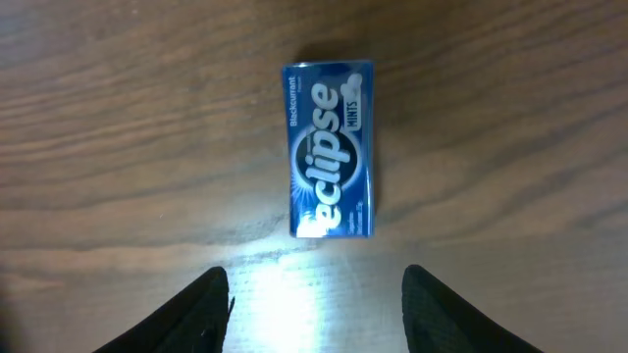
1. i need the depth for the point at (23, 254)
19.4cm
2. Not the pixel distance, the real one: how far is the point at (215, 93) from the point at (80, 36)?
7.9cm
3. Where along the depth axis is the point at (395, 188), counting from the camera?
16.0cm
4. I'd like the distance from the camera to the point at (589, 335).
16.0cm
5. From the camera's point of view, is the point at (80, 36) or the point at (32, 252) farther away?
the point at (32, 252)
6. Straight-line distance, the point at (395, 188) to the point at (249, 54)?
9.9cm
7. How far does the camera sit from the point at (215, 93)?
16.3cm
8. distance camera the point at (249, 54)
15.7cm
